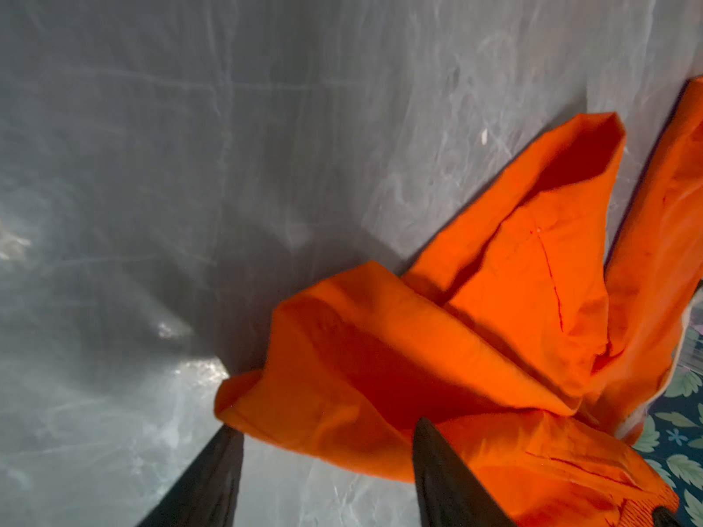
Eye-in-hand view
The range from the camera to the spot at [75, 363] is 8.1 centimetres.
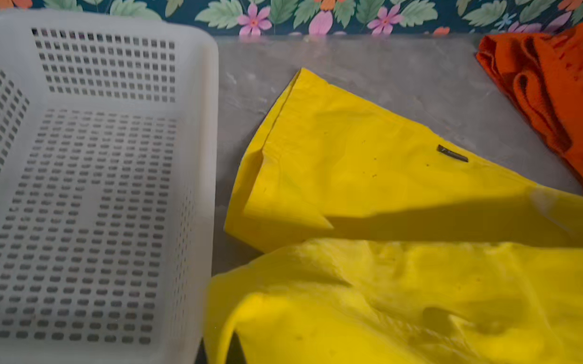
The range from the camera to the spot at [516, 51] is 63.8 centimetres.
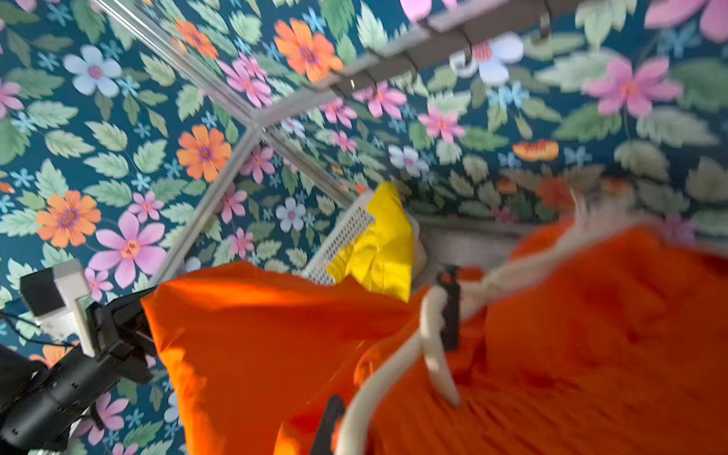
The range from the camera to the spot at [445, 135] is 53.6 centimetres.
